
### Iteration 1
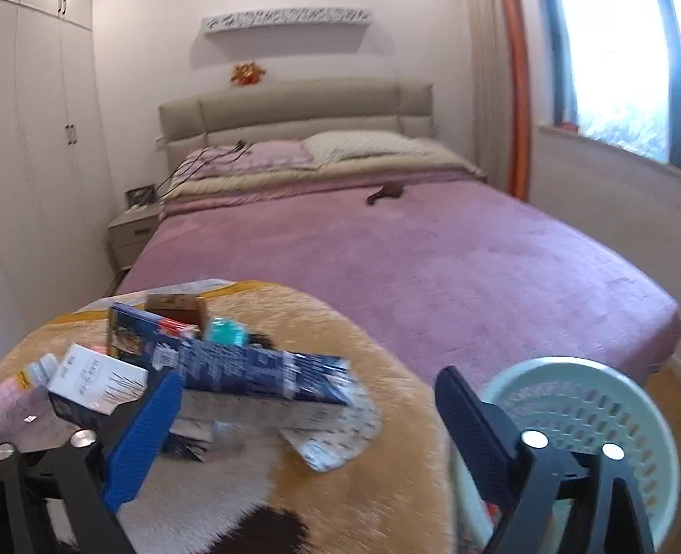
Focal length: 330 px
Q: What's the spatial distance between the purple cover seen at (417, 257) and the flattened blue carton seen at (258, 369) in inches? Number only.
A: 30.5
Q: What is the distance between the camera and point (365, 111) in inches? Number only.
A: 78.9
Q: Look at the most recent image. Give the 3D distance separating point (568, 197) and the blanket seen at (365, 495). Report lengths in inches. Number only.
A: 84.5
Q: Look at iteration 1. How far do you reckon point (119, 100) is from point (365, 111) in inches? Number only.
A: 69.0

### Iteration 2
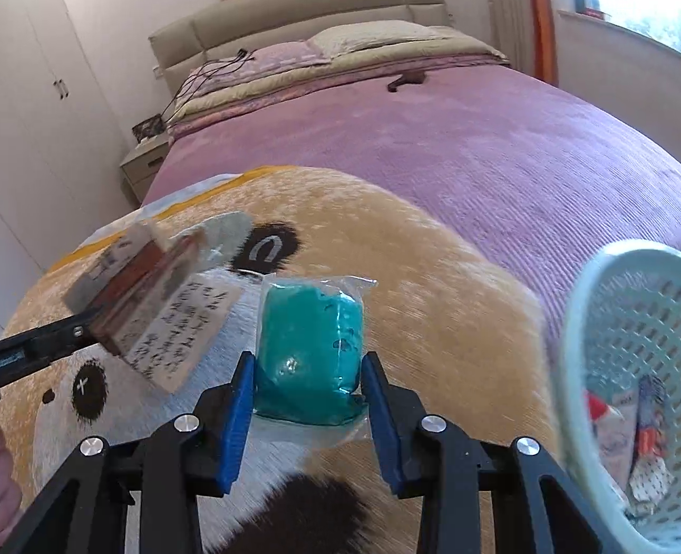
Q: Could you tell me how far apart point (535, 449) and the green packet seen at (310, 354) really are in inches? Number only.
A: 3.3
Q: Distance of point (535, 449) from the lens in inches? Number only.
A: 2.7
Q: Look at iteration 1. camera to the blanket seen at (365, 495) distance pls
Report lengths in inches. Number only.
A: 7.3
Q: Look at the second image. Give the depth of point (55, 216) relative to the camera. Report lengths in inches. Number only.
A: 41.4
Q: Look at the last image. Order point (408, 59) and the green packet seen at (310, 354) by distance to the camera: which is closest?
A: green packet seen at (310, 354)
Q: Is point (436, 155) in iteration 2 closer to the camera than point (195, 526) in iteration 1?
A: No
